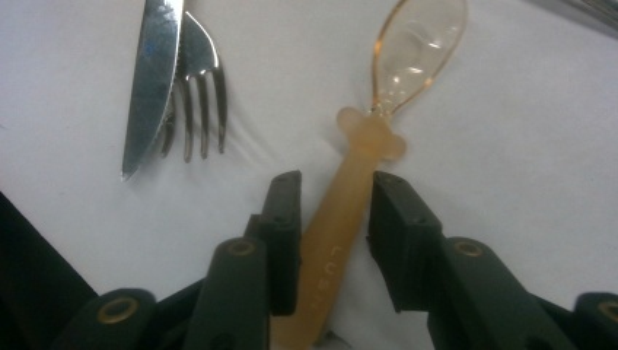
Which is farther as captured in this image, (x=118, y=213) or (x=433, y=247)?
(x=118, y=213)

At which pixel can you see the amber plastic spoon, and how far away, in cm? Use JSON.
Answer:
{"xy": [378, 124], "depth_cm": 10.0}

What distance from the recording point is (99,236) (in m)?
0.112

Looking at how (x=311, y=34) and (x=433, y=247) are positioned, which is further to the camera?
(x=311, y=34)

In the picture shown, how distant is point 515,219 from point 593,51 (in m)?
0.071

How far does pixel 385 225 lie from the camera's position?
79mm

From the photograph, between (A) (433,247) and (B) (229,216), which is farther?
(B) (229,216)

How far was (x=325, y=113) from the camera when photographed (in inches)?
4.59

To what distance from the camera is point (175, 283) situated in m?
0.109

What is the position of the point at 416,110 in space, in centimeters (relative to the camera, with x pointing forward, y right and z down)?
(11.6, 3.9, -2.4)

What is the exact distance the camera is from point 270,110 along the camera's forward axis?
0.385ft

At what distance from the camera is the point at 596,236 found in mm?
107

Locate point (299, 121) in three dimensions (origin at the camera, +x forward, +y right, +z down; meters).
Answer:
(0.116, -0.003, -0.019)

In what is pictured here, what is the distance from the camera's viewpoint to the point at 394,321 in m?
0.105

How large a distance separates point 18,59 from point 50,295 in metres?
0.091

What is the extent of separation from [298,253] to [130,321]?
34 millimetres

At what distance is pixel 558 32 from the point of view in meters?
0.119

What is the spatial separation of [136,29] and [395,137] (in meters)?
0.108
